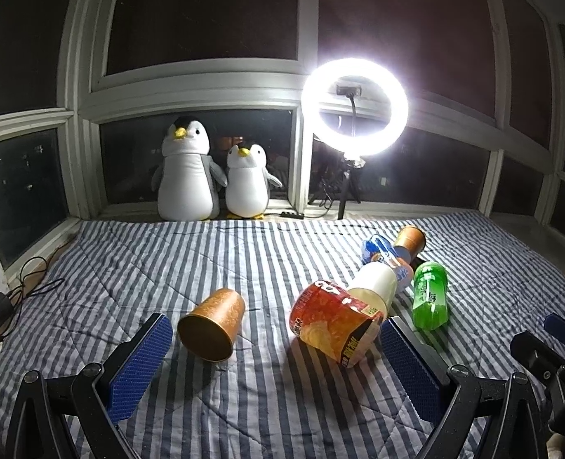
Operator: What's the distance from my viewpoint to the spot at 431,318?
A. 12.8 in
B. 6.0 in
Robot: A
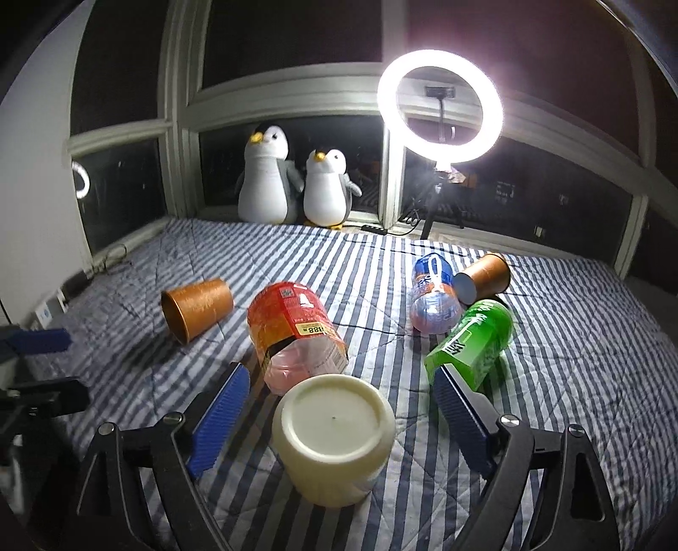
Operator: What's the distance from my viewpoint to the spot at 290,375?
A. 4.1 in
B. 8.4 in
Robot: B
